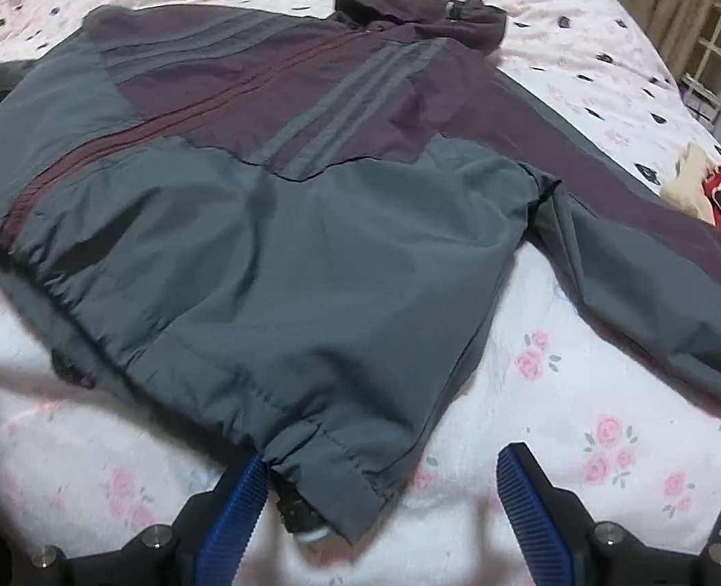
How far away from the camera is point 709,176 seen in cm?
28.5

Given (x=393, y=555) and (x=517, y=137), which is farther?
(x=517, y=137)

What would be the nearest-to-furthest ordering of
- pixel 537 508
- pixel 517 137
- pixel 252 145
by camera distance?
1. pixel 537 508
2. pixel 252 145
3. pixel 517 137

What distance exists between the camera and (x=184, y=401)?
118 mm

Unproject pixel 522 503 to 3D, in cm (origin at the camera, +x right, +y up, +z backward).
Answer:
(3.9, -5.0, -8.6)

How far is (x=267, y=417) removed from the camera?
0.12 metres

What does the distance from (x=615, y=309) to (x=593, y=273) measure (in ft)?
0.06

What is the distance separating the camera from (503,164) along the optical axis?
7.31 inches

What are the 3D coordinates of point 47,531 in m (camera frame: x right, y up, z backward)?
(-0.158, -0.110, -0.136)

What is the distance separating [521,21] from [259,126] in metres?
0.69

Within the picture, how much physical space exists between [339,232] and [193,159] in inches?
3.09

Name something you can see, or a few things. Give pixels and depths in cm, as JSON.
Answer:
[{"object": "jacket", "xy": [271, 211], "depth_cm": 16.5}]

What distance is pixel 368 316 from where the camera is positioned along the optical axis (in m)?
0.13

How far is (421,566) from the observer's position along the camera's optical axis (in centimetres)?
13.2

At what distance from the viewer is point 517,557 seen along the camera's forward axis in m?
0.13

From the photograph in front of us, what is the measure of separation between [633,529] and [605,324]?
0.09 meters

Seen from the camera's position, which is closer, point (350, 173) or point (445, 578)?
point (445, 578)

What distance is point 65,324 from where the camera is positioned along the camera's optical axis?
5.15 inches
